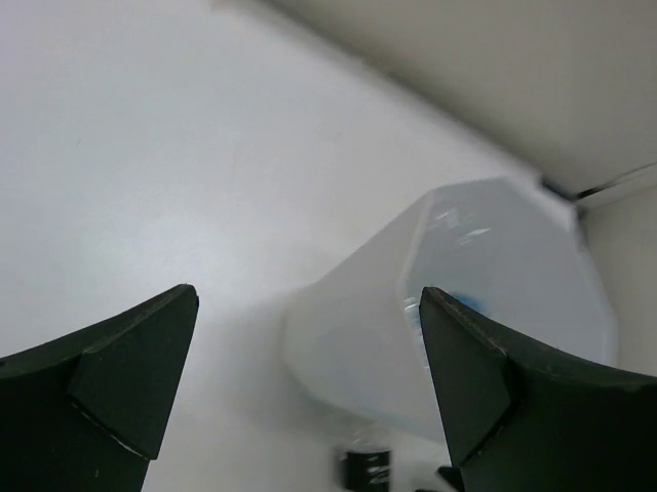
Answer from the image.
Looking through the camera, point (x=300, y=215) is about 55.6 cm away.
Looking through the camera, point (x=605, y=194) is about 90.4 cm away.
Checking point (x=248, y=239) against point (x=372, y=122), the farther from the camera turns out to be point (x=372, y=122).
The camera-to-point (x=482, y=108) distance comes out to 77.4 cm.
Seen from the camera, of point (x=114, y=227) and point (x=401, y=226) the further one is point (x=114, y=227).
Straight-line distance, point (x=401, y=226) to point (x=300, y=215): 27.5 cm.
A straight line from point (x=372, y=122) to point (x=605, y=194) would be 61.7 cm long.
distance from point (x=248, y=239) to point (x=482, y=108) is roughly 54.8 cm
